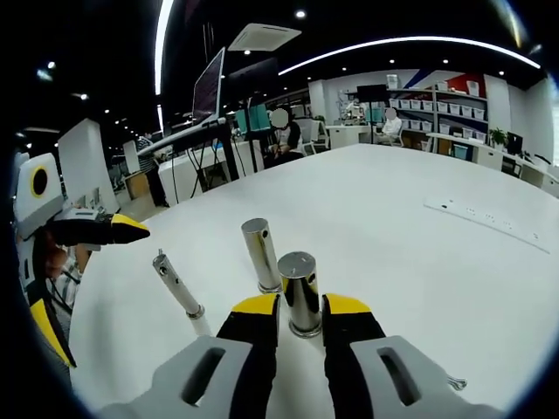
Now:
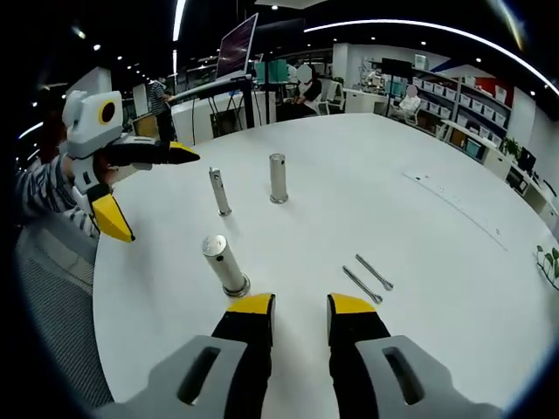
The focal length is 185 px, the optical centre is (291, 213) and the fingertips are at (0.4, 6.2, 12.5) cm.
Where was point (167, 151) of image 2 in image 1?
[110, 228]
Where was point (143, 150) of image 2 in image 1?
[86, 227]
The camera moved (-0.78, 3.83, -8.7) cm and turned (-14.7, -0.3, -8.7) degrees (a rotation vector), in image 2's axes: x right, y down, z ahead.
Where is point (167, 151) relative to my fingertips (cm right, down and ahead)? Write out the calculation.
Same point in image 1: (110, 228)
Lens distortion: too large to triangulate
Depth by eye ≈ 19.0 cm
Right of the camera ≈ -16.0 cm
Down from the camera ≈ -8.0 cm
Offset = (right, down, depth) - fingertips = (-16.0, -8.0, 19.0) - (0.4, 6.2, 12.5) = (-16.4, -14.2, 6.5) cm
Between the fingers? no
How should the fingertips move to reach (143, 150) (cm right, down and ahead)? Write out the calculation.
Same point in image 1: (86, 227)
Lens distortion: too large to triangulate
Depth by eye ≈ 16.9 cm
Right of the camera ≈ -18.7 cm
Down from the camera ≈ -8.0 cm
Offset = (right, down, depth) - fingertips = (-18.7, -8.0, 16.9) - (0.4, 6.2, 12.5) = (-19.1, -14.2, 4.4) cm
Between the fingers? no
